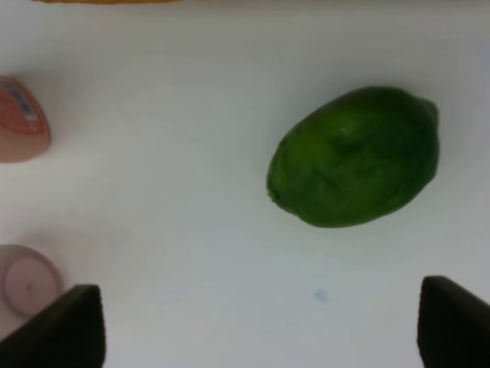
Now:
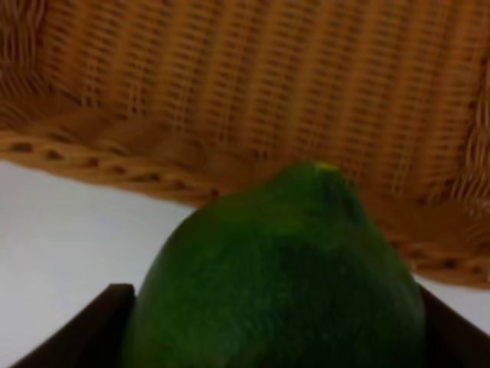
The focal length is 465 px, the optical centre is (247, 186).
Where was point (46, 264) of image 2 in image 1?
[161, 137]
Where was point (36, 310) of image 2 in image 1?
[164, 179]
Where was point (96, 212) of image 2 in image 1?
[190, 81]
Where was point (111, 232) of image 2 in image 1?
[208, 97]
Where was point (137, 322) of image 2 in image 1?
on the gripper
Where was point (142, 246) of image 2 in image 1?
[238, 103]
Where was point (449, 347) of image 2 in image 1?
on the gripper
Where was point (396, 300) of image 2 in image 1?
on the gripper
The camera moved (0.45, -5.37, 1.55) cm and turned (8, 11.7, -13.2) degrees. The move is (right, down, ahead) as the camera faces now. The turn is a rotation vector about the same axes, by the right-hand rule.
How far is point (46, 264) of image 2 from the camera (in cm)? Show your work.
Match in image 1: (161, 137)
Lens distortion: small
With the camera's turn undone = (161, 137) rotated by (-8, -11.7, 13.2) degrees = (66, 170)
Disparity in y = 170 - 264 = -94 px
Pixels from centre = 170 - 186 = -16 px
Depth = (focal length * move down - pixels from centre * move ahead) / disparity = (465 * (-5.37) - (-16) * 1.55) / (-94) = (-2497.05 - (-24.8)) / (-94) = -2472.25 / (-94) = 26.3 cm
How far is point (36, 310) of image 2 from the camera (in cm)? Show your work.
Match in image 1: (164, 179)
Lens distortion: small
With the camera's turn undone = (164, 179) rotated by (-8, -11.7, 13.2) degrees = (57, 214)
Disparity in y = 214 - 310 = -96 px
Pixels from centre = 214 - 186 = 28 px
Depth = (focal length * move down - pixels from centre * move ahead) / disparity = (465 * (-5.37) - 28 * 1.55) / (-96) = (-2497.05 - 43.4) / (-96) = -2540.45 / (-96) = 26.5 cm
